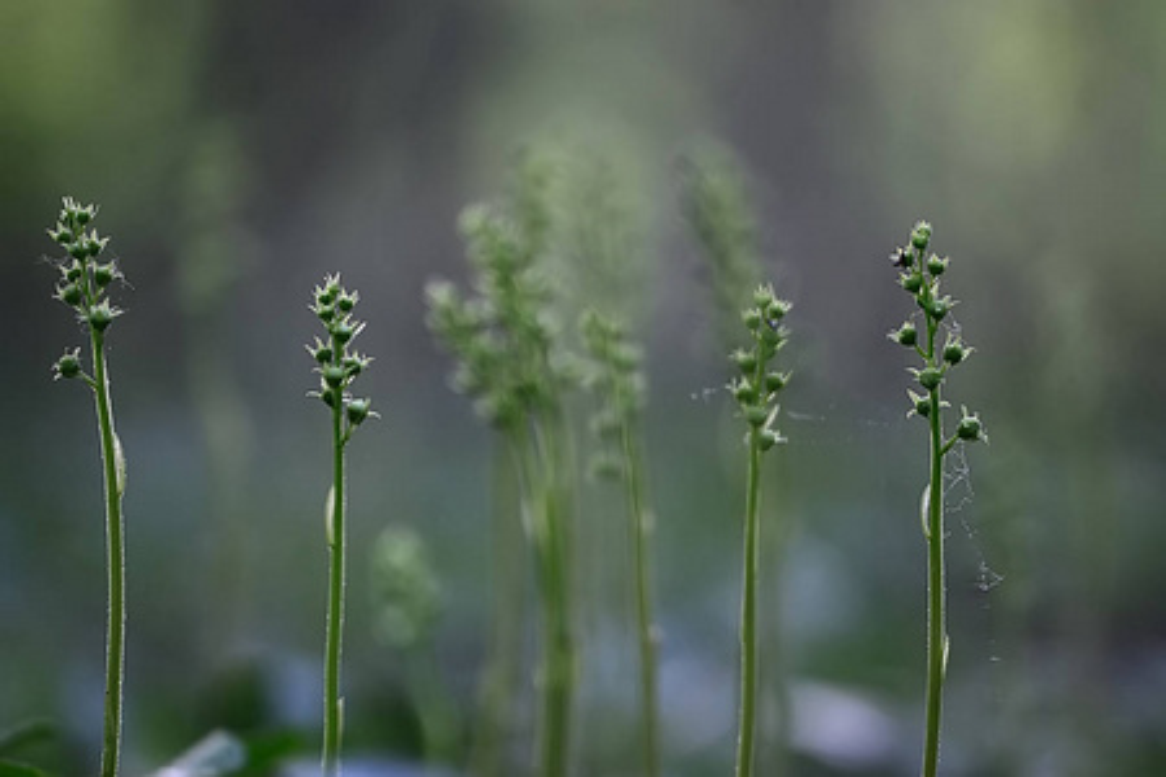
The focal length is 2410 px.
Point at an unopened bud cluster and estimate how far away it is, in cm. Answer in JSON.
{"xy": [501, 322], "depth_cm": 45.3}
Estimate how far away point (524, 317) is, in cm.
44.5
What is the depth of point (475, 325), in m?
0.455
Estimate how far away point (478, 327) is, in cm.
45.8
